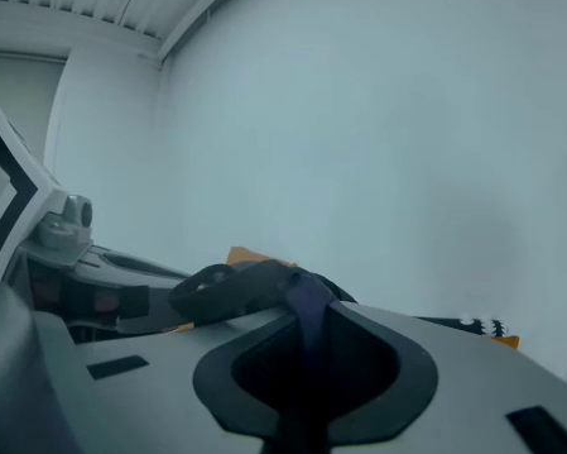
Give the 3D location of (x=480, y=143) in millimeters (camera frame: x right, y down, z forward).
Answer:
(548, -233, 331)

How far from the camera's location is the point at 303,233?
776 mm

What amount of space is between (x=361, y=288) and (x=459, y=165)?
0.528 metres

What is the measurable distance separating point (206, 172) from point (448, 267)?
1.316m

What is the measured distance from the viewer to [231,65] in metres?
0.992

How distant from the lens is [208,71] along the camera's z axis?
115.3 centimetres

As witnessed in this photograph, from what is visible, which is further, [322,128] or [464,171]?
[322,128]

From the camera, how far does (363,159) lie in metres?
0.581

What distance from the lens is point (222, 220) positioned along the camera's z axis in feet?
3.635

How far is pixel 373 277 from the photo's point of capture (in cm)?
60.9

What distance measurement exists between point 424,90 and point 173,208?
5.910 ft

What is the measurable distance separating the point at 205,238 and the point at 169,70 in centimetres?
208.6

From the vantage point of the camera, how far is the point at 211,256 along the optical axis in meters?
1.209

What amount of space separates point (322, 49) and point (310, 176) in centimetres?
56.7

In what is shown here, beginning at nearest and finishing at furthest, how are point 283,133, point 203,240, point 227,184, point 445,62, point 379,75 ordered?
point 445,62 < point 379,75 < point 283,133 < point 227,184 < point 203,240

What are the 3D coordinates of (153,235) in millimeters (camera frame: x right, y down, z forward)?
(-1295, 105, 1814)

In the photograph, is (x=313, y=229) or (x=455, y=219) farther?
(x=313, y=229)

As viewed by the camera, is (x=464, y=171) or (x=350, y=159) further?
(x=350, y=159)

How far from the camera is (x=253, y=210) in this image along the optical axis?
37.25 inches

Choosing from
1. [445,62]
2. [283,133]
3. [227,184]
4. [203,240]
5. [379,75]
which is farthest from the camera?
[203,240]

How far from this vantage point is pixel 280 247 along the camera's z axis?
0.860 meters

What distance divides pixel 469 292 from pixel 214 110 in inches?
61.59

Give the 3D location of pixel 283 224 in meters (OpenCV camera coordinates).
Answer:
(-0.001, -0.010, 0.837)
